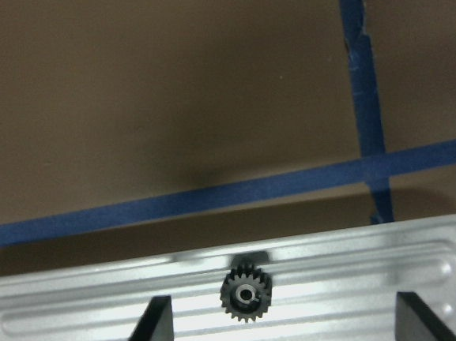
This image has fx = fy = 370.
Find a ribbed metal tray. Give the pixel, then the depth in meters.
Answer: [356, 266], 0.16 m
